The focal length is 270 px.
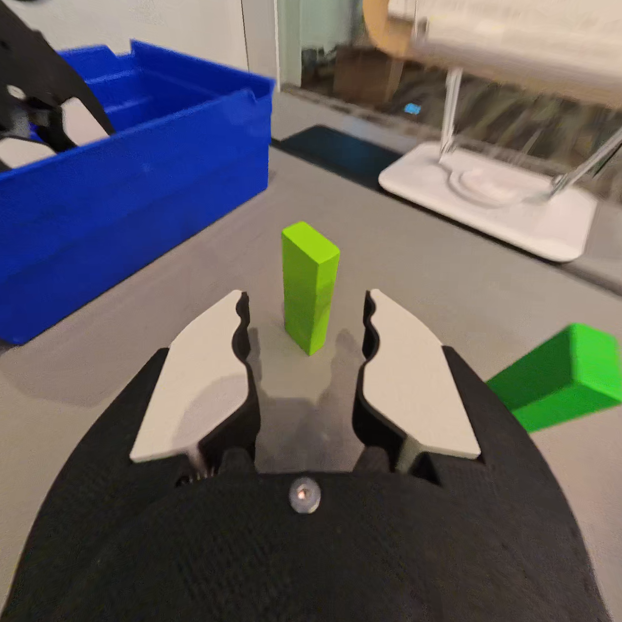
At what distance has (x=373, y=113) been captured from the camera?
2.528m

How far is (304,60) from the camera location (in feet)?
10.075

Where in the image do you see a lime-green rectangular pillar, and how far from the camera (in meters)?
[309, 288], 0.140 meters

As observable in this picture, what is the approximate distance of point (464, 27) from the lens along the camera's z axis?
7.64 inches

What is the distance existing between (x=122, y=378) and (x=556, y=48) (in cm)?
36.4

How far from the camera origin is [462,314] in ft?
0.724

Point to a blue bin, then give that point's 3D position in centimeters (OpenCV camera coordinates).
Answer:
(127, 201), at (-13.0, -7.8, 18.9)

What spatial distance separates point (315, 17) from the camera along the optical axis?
2982mm

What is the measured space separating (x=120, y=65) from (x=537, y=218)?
49.8cm

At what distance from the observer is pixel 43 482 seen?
143 mm

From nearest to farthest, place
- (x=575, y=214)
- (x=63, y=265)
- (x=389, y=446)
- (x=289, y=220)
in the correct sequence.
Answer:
(x=389, y=446), (x=63, y=265), (x=289, y=220), (x=575, y=214)

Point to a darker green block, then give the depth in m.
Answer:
(571, 375), 0.095 m

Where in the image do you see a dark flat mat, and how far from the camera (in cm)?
[335, 152], 38.1 cm

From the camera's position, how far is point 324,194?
315mm

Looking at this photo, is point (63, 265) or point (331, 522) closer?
point (331, 522)

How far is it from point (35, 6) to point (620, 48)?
9.385ft

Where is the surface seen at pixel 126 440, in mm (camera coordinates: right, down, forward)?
(-43, 30, 63)

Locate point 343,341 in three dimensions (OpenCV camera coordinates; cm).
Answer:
(2.4, 2.2, 20.1)

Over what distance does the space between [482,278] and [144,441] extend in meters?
0.273

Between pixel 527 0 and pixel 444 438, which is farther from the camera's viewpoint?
pixel 527 0

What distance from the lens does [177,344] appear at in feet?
0.302
